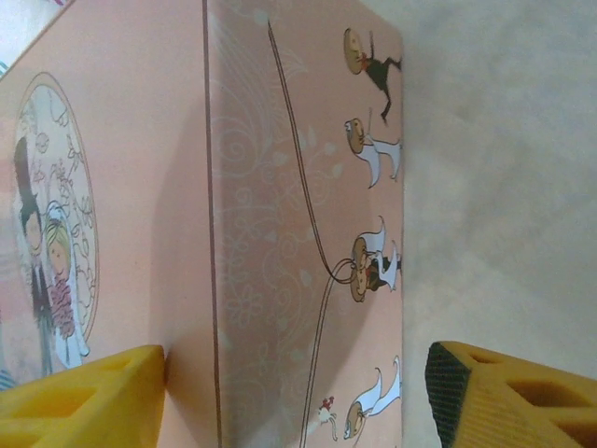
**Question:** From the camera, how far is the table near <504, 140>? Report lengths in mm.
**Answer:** 114 millimeters

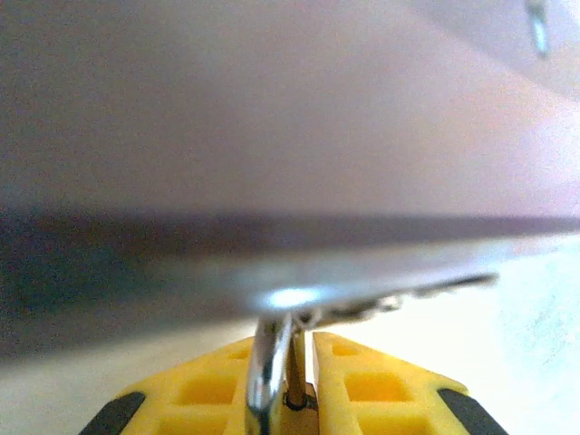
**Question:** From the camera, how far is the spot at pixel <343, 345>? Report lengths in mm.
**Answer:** 81 millimeters

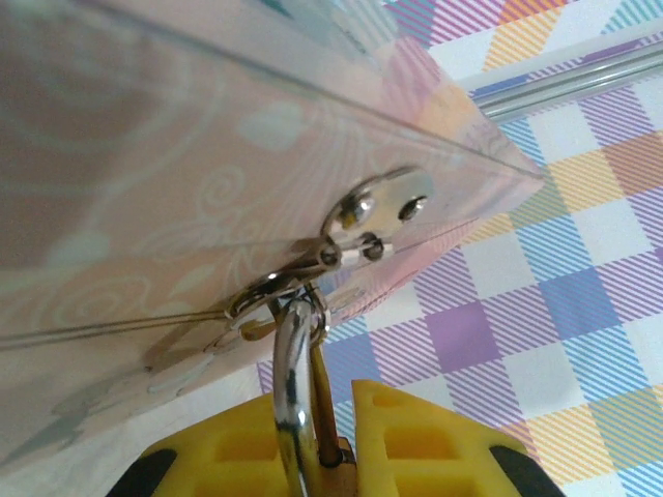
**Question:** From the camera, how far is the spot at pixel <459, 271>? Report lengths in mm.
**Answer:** 632 millimeters

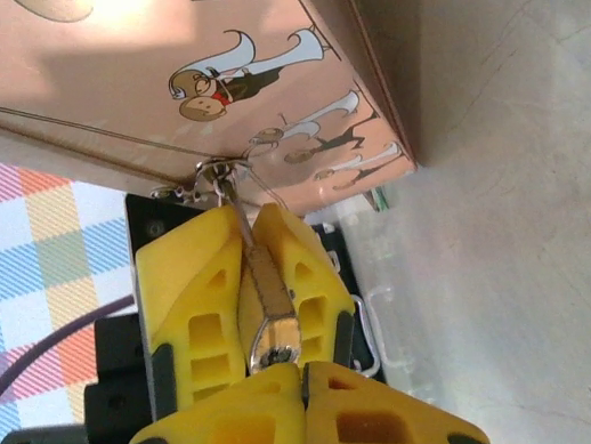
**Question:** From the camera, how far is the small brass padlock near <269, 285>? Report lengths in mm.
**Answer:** 109 millimeters

